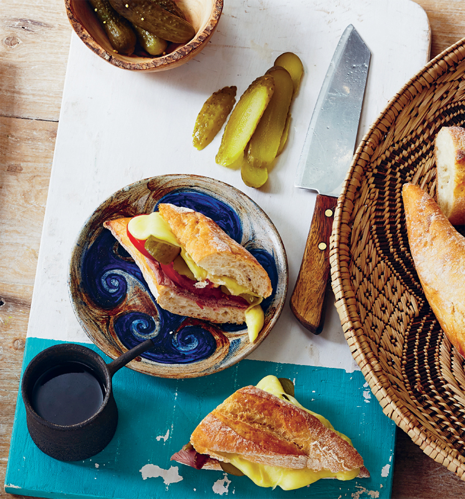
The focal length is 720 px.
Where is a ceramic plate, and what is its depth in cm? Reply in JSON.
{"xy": [132, 298], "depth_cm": 65.5}
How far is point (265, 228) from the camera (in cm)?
65.3
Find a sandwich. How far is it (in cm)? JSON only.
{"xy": [270, 441], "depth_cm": 59.1}
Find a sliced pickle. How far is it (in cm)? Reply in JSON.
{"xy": [272, 121], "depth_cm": 69.0}
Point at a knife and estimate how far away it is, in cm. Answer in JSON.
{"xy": [330, 166], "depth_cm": 67.5}
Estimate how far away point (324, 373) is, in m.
0.664
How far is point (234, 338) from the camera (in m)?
0.638
